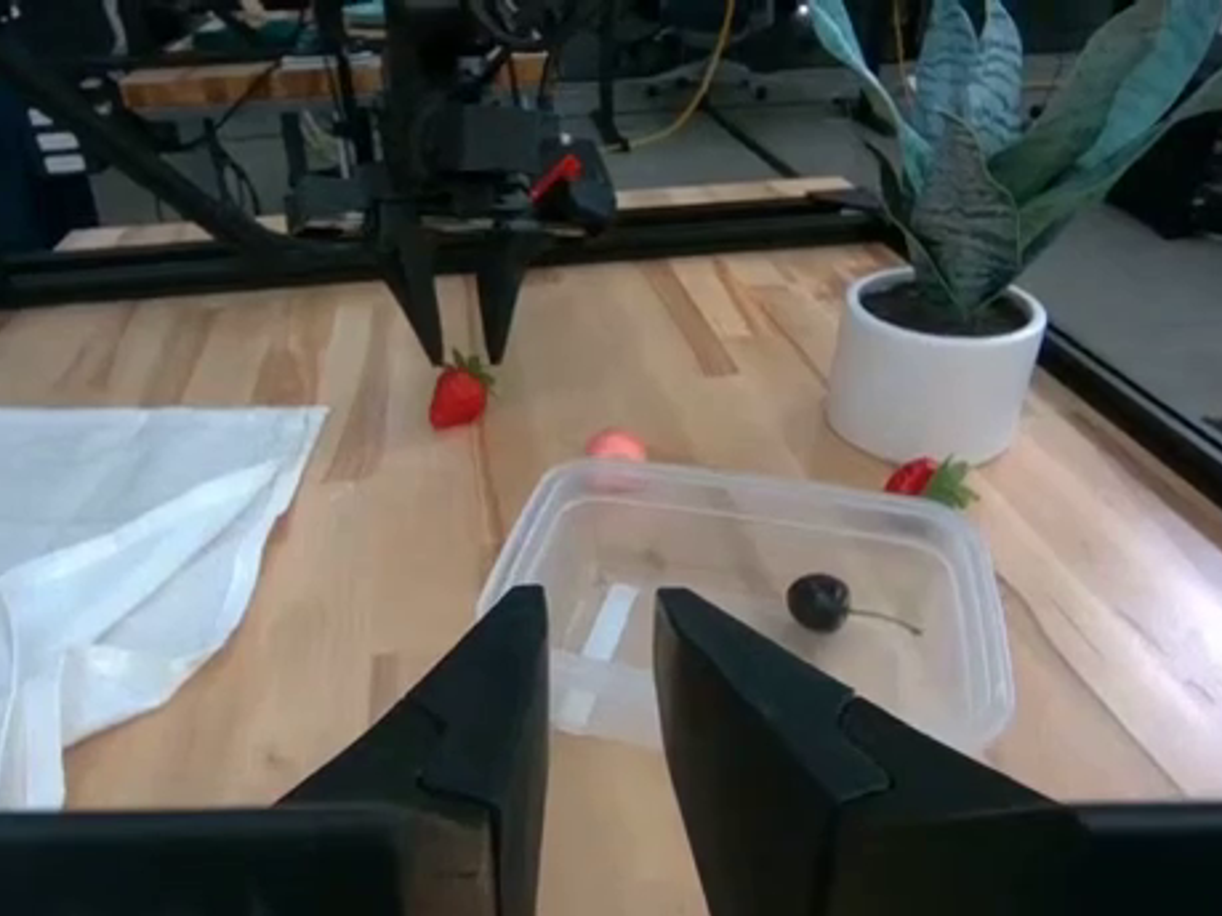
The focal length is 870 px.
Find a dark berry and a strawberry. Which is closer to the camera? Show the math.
Dark berry: at (818, 597), depth ~ 34.7 cm
Strawberry: at (464, 382), depth ~ 49.5 cm
Comparison: 34.7 < 49.5
Closer to the camera: dark berry
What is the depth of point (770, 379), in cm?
54.0
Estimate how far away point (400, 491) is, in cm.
45.4
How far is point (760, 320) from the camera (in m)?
0.610
